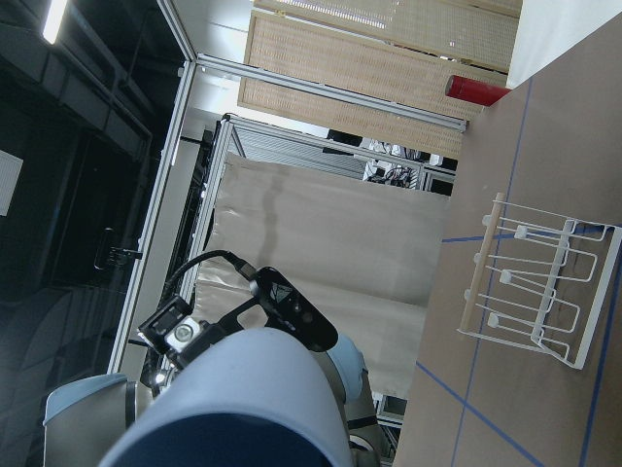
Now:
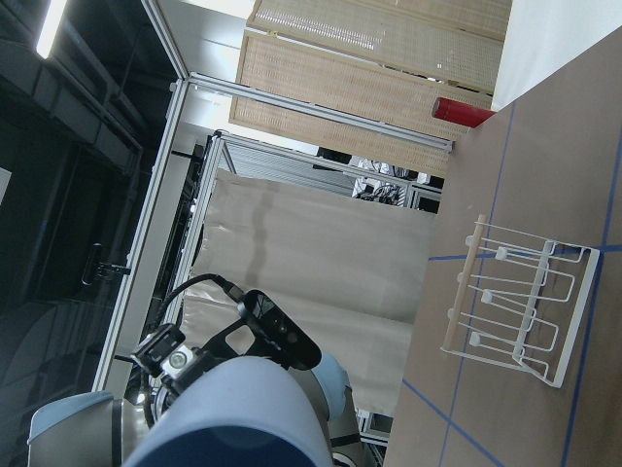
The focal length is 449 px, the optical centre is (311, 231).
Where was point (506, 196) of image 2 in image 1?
[524, 174]
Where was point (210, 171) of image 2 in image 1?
[219, 156]
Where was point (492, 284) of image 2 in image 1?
[509, 264]
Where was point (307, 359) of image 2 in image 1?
[323, 340]
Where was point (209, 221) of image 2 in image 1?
[219, 205]
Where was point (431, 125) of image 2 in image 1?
[443, 105]
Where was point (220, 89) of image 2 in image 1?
[227, 71]
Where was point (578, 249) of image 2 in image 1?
[601, 227]
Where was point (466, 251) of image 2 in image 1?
[482, 231]
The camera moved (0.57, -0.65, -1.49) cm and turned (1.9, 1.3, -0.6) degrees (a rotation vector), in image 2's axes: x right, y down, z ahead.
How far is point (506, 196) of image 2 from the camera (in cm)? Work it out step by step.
Match in image 1: (524, 174)
Lens distortion: small
With the camera's turn undone = (524, 174) rotated by (-1.9, -1.3, 0.6) degrees = (511, 192)
Disparity in x = 511 - 506 = 5 px, too small to triangulate
Depth ≈ 105.4 cm
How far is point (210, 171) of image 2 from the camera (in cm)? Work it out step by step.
Match in image 1: (219, 156)
Lens distortion: small
With the camera's turn undone = (219, 156) rotated by (-1.9, -1.3, 0.6) degrees = (210, 170)
Disparity in y = 170 - 171 = -1 px, too small to triangulate
Depth ≈ 210.9 cm
